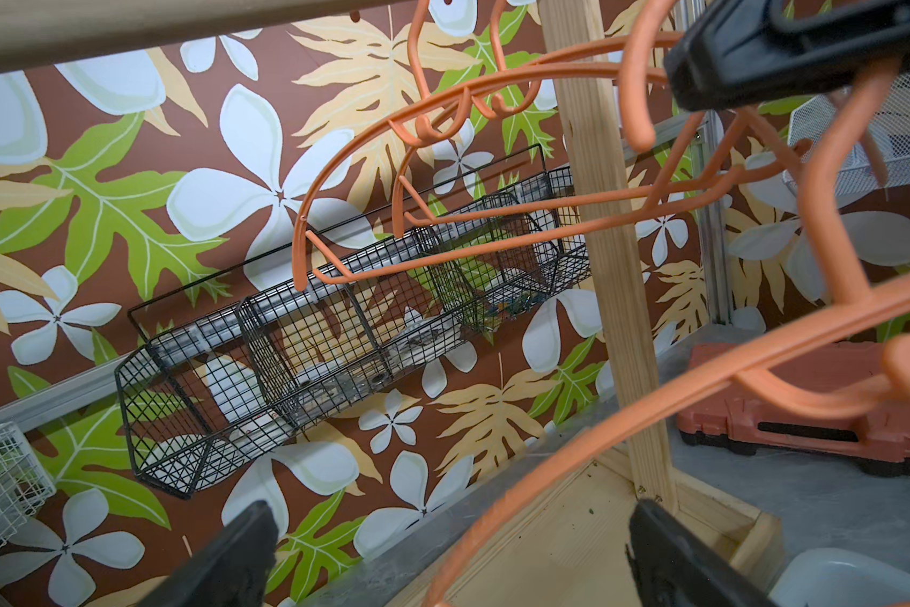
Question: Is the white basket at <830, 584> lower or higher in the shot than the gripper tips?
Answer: lower

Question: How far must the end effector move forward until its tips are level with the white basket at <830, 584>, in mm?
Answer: ~93 millimetres

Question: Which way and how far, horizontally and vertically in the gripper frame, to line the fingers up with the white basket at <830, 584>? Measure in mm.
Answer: right 282 millimetres; down 197 millimetres

